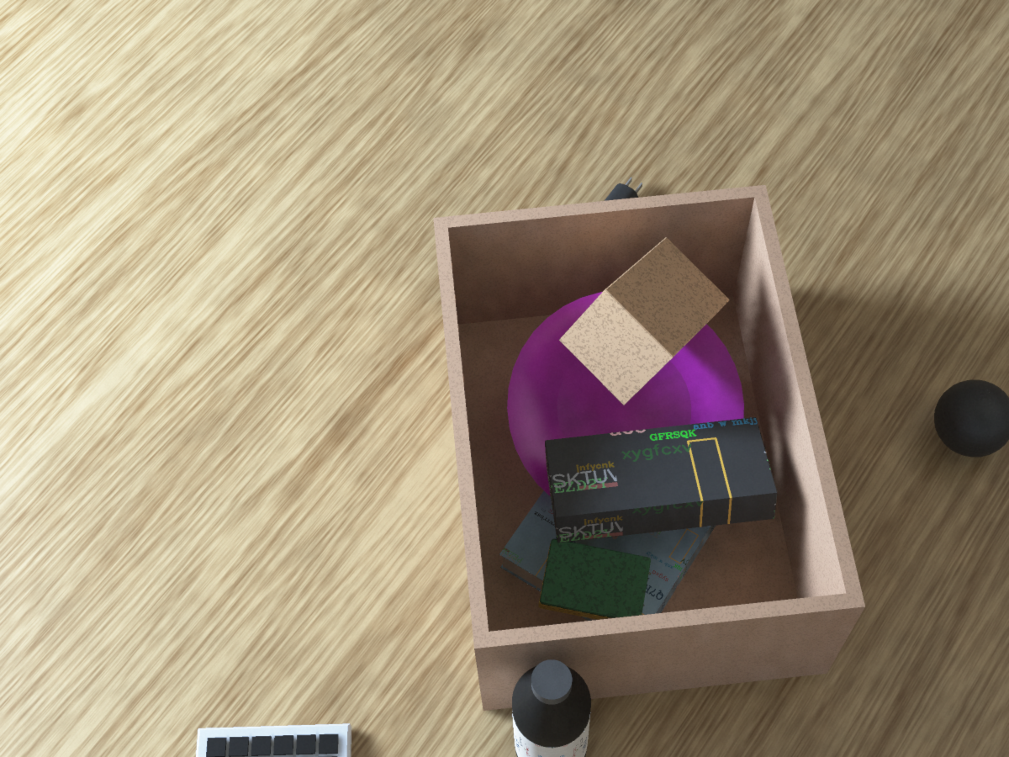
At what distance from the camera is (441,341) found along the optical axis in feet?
4.605

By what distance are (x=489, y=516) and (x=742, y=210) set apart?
1.187 ft

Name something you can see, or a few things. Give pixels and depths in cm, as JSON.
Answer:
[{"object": "sponge", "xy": [594, 581], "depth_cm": 119.7}, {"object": "box", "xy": [659, 479], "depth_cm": 119.9}]

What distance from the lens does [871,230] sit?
4.770ft

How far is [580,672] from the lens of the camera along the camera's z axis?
3.794 feet

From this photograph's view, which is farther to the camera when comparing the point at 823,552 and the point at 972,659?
the point at 972,659

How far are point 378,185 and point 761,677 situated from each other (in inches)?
25.32

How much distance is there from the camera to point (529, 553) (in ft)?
4.119

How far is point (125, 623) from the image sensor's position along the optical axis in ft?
4.170

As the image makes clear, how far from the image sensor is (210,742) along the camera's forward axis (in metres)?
1.201

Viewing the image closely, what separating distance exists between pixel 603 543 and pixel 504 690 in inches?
6.44

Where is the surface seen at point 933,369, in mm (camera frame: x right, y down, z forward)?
(415, -9, 1374)

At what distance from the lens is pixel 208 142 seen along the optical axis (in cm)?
153.1

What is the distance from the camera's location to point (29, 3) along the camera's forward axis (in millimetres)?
1636

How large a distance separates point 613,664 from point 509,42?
29.73 inches

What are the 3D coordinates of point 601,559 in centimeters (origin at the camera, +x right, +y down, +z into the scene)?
(8.2, 15.3, 120.2)

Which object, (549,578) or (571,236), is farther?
(571,236)

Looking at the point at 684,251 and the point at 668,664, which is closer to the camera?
the point at 668,664
